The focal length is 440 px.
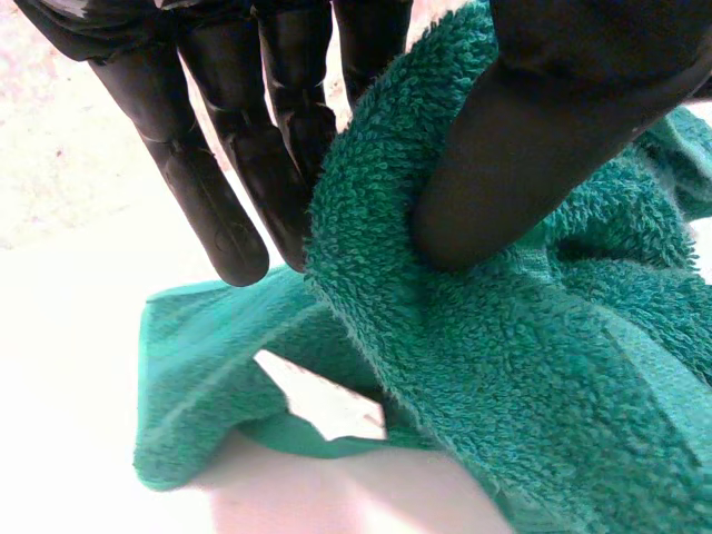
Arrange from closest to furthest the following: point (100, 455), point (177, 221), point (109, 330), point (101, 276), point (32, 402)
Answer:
point (100, 455) < point (32, 402) < point (109, 330) < point (101, 276) < point (177, 221)

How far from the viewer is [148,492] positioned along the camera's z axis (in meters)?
0.210

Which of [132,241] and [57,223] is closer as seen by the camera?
[132,241]

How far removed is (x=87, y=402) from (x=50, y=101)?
0.476 meters

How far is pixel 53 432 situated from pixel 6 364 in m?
0.118

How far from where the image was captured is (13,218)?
582mm

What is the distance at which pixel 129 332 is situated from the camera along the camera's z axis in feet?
1.066

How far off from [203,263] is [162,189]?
320 mm

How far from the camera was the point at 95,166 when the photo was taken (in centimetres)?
60.6

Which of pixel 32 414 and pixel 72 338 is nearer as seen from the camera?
pixel 32 414

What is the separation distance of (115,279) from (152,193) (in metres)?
0.282

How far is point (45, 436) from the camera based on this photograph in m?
0.249

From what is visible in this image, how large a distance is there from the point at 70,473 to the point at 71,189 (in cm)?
50.2

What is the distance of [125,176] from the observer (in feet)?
2.061

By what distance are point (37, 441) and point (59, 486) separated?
45 millimetres

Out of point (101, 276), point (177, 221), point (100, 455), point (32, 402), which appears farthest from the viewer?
point (177, 221)

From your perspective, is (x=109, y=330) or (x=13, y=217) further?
(x=13, y=217)

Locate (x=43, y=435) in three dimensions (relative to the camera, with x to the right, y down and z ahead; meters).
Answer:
(-0.181, 0.095, 0.250)

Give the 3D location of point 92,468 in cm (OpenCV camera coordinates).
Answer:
(-13.7, 10.3, 22.4)

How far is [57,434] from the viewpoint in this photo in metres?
0.248

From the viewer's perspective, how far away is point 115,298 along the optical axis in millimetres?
380

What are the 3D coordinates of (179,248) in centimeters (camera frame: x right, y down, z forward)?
(-18.3, -2.3, 44.8)

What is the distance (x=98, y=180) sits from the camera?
614 millimetres
